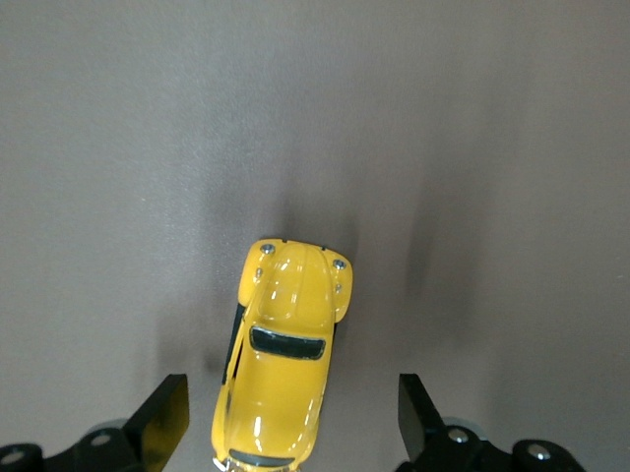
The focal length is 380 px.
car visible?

Yes

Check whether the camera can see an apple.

No

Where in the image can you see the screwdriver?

I can't find the screwdriver in this picture.

